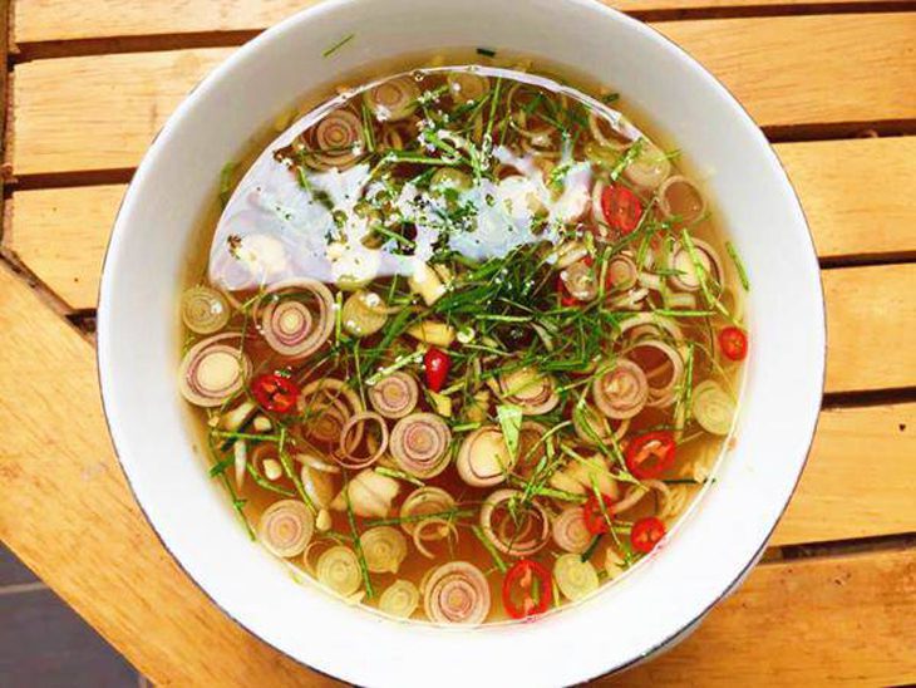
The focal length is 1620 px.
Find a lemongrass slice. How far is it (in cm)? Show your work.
Position in the image: (298, 317)
Endpoints: (284, 355), (310, 279)
Apparent size = sqrt((310 - 284)^2 + (355 - 279)^2) = 80 px
True size: about 1.8 cm
Distance = focal length * true size / apparent size = 1620 * 1.8 / 80 = 36.5 cm
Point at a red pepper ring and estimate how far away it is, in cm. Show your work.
Position in the image: (526, 585)
Endpoints: (522, 618), (531, 559)
Apparent size = sqrt((531 - 522)^2 + (618 - 559)^2) = 60 px
True size: about 1.4 cm
Distance = focal length * true size / apparent size = 1620 * 1.4 / 60 = 37.8 cm
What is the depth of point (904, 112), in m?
0.41
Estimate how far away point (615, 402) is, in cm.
36.8
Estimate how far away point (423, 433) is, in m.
0.36
